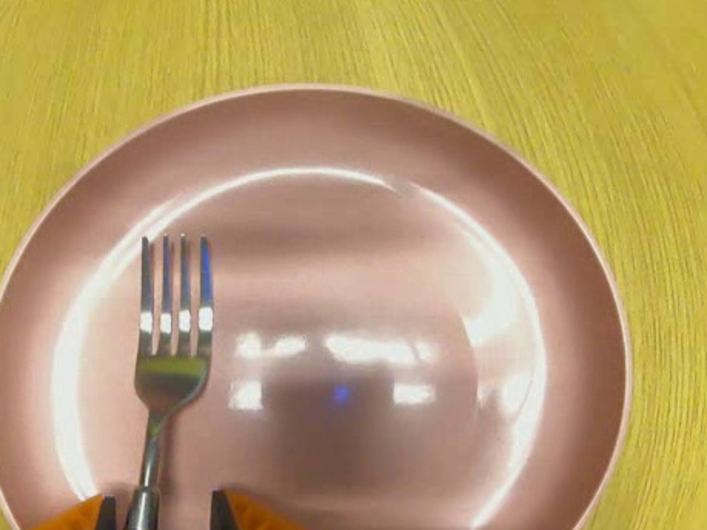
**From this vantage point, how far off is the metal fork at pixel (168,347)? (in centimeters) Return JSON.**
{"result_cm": 14.5}

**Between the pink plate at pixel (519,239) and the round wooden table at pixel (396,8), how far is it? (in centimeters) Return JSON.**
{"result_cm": 14.4}

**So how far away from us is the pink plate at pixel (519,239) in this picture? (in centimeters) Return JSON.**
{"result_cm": 16.0}

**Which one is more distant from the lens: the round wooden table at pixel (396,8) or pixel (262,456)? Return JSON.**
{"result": "round wooden table at pixel (396,8)"}

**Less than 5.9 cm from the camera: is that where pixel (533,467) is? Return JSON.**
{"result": false}

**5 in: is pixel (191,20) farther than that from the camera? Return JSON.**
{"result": true}

